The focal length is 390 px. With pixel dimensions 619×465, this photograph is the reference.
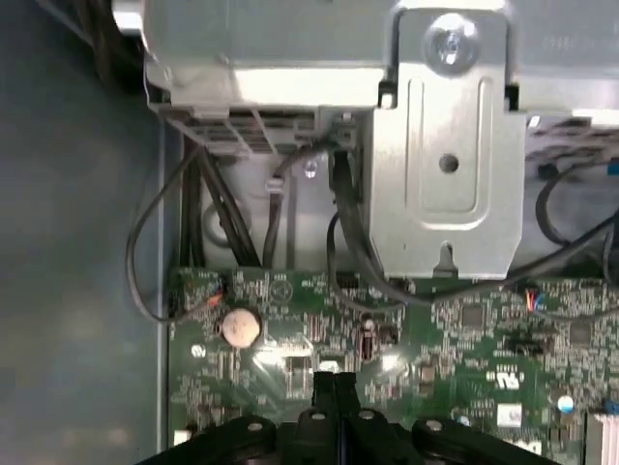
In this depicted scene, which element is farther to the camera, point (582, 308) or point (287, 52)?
point (582, 308)

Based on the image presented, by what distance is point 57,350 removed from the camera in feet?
0.376

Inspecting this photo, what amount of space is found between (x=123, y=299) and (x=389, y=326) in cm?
13.0

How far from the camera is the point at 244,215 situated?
21.9 centimetres

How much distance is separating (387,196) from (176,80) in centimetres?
7.7

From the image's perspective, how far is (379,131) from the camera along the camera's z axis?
120mm

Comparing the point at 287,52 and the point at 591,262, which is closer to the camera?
the point at 287,52

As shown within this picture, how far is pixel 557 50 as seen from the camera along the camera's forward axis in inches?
4.69

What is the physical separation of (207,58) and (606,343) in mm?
238

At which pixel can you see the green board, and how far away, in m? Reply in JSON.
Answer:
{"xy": [465, 329], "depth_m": 0.204}

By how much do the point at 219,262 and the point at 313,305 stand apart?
61 millimetres

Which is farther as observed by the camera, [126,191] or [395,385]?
[395,385]

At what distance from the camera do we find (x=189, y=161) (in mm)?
187

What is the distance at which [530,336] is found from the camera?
0.203 metres

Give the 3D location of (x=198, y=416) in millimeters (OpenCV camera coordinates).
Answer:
(-59, 97, 207)

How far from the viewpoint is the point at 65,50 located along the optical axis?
0.115 m

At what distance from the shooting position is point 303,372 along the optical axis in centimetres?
20.6

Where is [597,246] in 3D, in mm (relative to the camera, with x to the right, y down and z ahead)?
(152, 5, 199)
